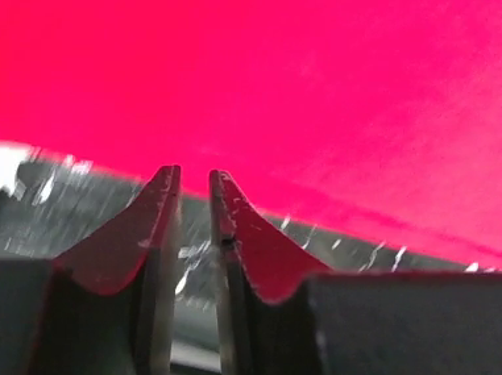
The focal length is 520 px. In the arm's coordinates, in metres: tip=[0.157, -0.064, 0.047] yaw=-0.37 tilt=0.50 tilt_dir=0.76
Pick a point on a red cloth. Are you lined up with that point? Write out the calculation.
Red cloth: at (347, 1)
Spot straight below the gripper: (171, 127)
Error right in the image: about 0.062 m
Error up in the image: about 0.044 m
Image right, in the arm's axes = (cos(yaw), sin(yaw)) = (cos(-0.37), sin(-0.37)) = (0.932, -0.362)
Image up, in the arm's axes = (-sin(yaw), cos(yaw)) = (0.362, 0.932)
Move = error right * image right + error up * image up = 0.062 * (0.932, -0.362) + 0.044 * (0.362, 0.932) = (0.074, 0.019) m
Target = tip + move = (0.157, -0.064) + (0.074, 0.019) = (0.231, -0.045) m
Length of the move = sqrt(0.074^2 + 0.019^2) = 0.076 m
Lined up (within 0.02 m)? 0.076 >= 0.02, so no
